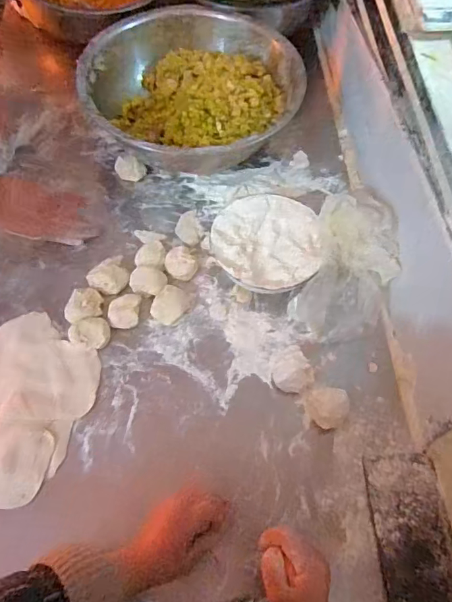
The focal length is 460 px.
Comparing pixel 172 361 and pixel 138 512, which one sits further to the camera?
pixel 172 361

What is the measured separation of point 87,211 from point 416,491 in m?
0.652

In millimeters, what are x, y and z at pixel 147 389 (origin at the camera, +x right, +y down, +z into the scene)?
(-112, 127, 630)

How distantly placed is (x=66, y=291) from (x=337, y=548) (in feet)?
1.712

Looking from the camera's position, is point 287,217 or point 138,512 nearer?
point 138,512

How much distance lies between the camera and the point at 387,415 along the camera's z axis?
0.637 meters

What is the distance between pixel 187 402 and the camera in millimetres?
624

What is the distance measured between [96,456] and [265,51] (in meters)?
0.786

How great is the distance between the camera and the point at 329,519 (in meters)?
0.561

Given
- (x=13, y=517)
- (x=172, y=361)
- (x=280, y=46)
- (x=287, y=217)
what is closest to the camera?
(x=13, y=517)

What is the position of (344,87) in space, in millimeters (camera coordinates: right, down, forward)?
(231, -417, 941)

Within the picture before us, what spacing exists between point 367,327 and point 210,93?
0.454 m

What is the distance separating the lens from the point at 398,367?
0.664 m

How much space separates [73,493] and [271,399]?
288mm

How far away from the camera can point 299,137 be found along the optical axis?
3.488ft

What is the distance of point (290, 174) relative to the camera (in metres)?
0.847

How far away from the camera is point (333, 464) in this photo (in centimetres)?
59.4

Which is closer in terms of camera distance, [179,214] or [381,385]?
[381,385]

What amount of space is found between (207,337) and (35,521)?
333 millimetres

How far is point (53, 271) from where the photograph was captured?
28.07 inches

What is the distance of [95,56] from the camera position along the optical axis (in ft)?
2.741

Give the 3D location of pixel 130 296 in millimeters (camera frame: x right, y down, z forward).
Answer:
(-146, -4, 680)

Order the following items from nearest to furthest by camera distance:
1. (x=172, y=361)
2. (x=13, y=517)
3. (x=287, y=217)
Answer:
(x=13, y=517)
(x=172, y=361)
(x=287, y=217)
